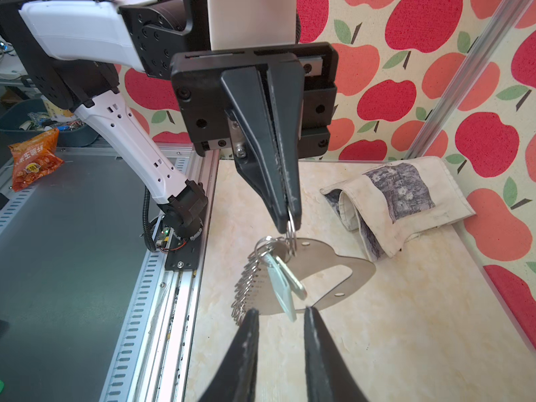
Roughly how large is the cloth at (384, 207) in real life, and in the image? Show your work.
Actual size ≈ 35.1 cm
Edges: (346, 228), (450, 174)
Apparent size = √((450 − 346)² + (228 − 174)²) = 117 px
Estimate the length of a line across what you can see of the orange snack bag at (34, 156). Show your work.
Actual size ≈ 10.1 cm
Edges: (28, 140), (42, 176)
Apparent size = √((42 − 28)² + (176 − 140)²) = 39 px
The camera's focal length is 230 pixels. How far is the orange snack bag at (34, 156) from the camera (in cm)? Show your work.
Depth = focal length × actual size ÷ apparent size = 230 × 10.1 ÷ 39 = 59.6 cm
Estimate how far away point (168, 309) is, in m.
0.465
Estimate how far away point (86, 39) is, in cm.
22.7
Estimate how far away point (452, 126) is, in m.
0.708
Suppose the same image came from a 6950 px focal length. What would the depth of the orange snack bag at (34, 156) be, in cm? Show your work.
Depth = focal length × actual size ÷ apparent size = 6950 × 10.1 ÷ 39 = 1799.9 cm
